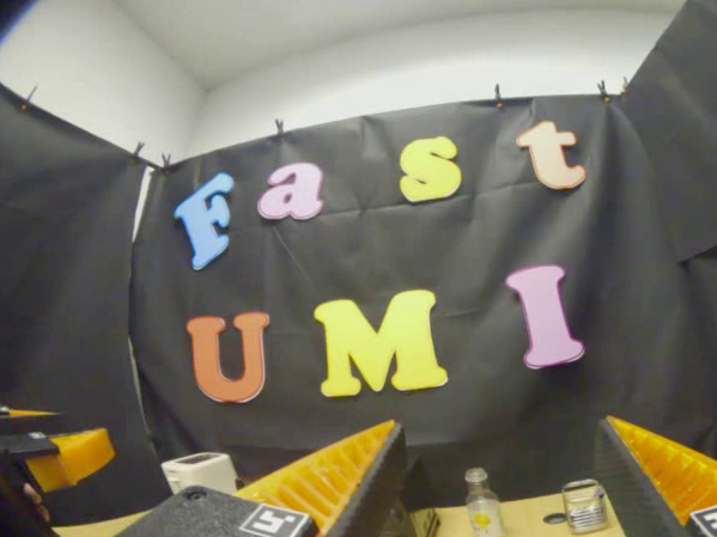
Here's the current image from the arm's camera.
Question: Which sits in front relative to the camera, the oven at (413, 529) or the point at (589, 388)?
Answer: In this photo, of the oven at (413, 529) and the point at (589, 388), the one closer to the camera is the oven at (413, 529).

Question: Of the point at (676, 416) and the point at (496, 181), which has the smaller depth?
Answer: Looking at the point at (676, 416) and the point at (496, 181), the camera sits closer to the point at (676, 416).

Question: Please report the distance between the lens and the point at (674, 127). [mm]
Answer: Seen from the camera, the point at (674, 127) lies at a depth of 745 millimeters.

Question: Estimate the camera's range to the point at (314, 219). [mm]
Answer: The point at (314, 219) sits 1212 millimeters from the camera.

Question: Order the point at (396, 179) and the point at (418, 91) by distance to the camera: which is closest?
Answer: Comparing the point at (396, 179) and the point at (418, 91), the smaller distance from the camera belongs to the point at (396, 179).

